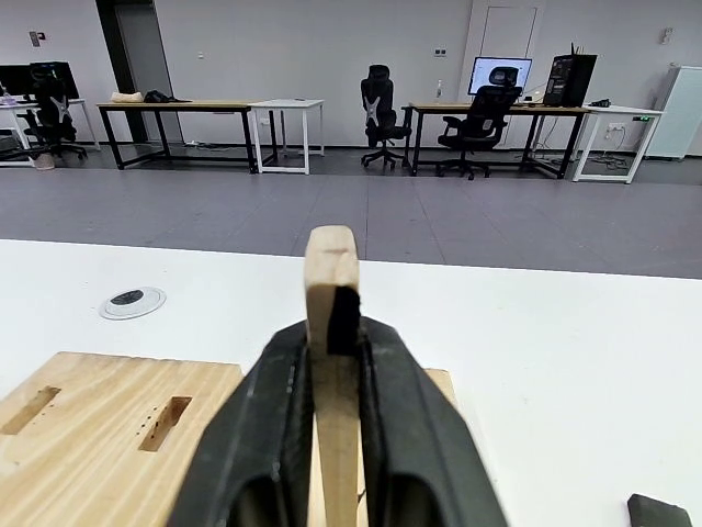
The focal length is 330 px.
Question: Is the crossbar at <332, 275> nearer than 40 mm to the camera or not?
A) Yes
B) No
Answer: B

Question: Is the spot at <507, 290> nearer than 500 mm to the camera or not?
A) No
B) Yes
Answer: B

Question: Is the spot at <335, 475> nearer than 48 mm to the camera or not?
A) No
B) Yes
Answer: A

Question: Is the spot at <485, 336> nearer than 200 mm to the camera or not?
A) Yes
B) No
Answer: B

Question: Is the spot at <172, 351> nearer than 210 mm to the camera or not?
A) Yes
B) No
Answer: B

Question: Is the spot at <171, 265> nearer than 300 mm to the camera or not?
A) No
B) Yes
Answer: A

